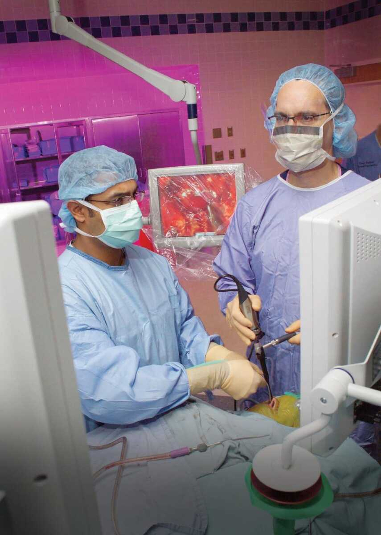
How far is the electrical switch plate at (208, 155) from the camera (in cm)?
452.7
